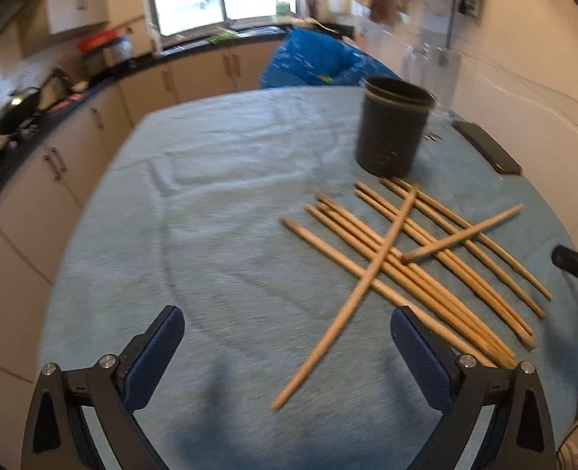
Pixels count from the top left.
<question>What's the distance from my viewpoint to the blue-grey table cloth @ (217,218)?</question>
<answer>229 millimeters</answer>
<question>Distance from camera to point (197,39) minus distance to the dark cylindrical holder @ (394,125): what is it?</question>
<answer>1093 millimeters</answer>
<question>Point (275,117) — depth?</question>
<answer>370 millimeters</answer>
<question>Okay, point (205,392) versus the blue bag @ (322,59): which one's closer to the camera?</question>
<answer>point (205,392)</answer>
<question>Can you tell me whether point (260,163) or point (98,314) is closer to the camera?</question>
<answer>point (98,314)</answer>
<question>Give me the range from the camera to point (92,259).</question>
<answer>199 millimeters</answer>
